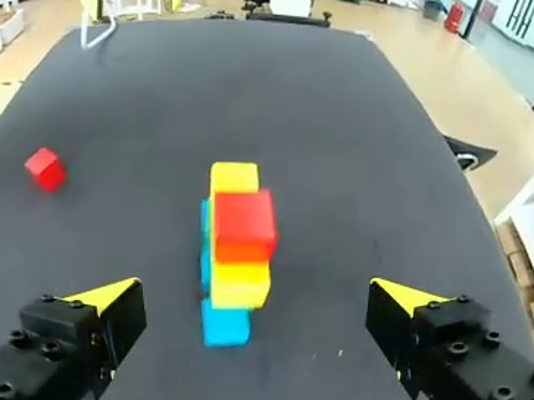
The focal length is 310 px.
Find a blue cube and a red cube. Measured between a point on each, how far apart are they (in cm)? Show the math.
Blue cube: at (225, 328), depth ≈ 19.1 cm
Red cube: at (246, 230), depth ≈ 14.5 cm
Gap across the image ≈ 8.0 cm
Depth gap = 19.1 - 14.5 = 4.6 cm
Distance = √(gap across the image² + depth gap²) = √(8.0² + 4.6²) = 9.2 cm
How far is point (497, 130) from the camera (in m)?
1.859
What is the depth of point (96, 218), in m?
0.264
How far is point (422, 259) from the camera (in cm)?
27.4
